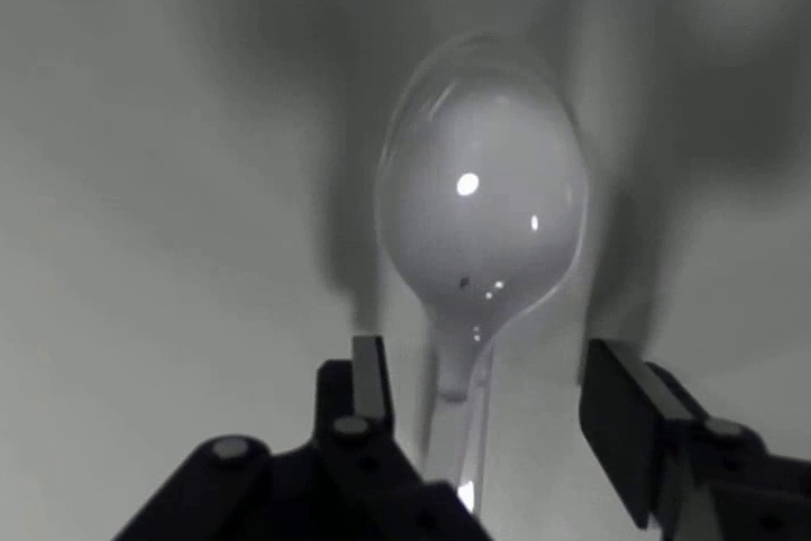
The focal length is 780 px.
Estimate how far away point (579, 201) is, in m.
0.155
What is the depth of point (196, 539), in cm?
9.8
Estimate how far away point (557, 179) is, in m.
0.153
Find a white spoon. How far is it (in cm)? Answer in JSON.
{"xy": [484, 167], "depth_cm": 15.5}
